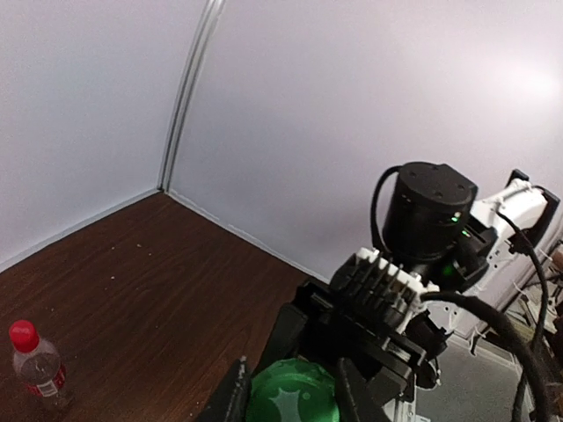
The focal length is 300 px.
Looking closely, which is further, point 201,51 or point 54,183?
point 201,51

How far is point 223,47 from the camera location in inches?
25.87

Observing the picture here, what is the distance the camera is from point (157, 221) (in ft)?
2.216

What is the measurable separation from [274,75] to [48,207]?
0.580 m

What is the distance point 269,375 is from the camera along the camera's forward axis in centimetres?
8.5

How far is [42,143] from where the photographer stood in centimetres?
39.2

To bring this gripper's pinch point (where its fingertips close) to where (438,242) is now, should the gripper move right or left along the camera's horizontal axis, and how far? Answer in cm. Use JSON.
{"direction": "right", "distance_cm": 10.5}

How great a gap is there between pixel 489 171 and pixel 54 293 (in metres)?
0.903

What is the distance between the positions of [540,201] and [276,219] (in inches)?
23.72

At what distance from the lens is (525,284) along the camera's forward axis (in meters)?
0.585

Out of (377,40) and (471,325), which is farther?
(471,325)

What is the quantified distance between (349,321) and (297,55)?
24.43 inches

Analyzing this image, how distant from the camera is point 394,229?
0.673 ft

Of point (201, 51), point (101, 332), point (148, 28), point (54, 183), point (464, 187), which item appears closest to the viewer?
point (464, 187)

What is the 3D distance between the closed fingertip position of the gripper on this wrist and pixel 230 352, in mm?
414

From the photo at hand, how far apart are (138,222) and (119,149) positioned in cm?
18.2

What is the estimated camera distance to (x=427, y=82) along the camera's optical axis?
541mm

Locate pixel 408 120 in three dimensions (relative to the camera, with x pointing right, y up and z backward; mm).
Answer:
(259, 217, -584)

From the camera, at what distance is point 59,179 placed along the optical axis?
46.3 cm

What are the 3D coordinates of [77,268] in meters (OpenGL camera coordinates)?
(-0.401, -0.093, -0.458)

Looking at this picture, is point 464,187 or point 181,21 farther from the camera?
point 181,21

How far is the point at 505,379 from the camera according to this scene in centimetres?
59.0

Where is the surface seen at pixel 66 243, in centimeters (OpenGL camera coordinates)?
(-46.0, -4.8, -49.1)

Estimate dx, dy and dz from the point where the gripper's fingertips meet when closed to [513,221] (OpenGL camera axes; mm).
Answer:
(275, 51, -201)

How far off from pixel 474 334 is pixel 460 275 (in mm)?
656

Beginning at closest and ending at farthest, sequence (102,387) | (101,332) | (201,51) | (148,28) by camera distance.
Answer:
1. (102,387)
2. (101,332)
3. (148,28)
4. (201,51)

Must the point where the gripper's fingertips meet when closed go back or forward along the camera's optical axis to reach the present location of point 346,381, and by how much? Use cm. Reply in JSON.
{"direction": "back", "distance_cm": 1.7}
